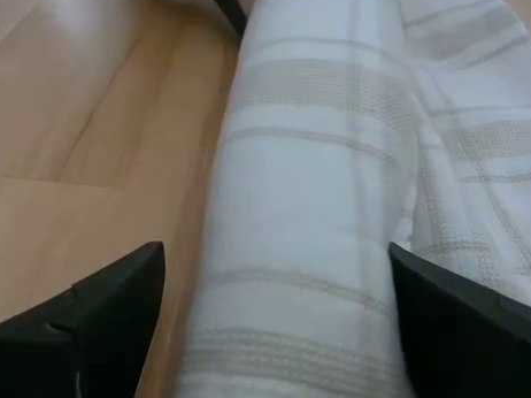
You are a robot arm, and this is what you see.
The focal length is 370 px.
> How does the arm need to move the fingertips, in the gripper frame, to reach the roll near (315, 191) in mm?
11 mm right, 19 mm up, 4 mm forward
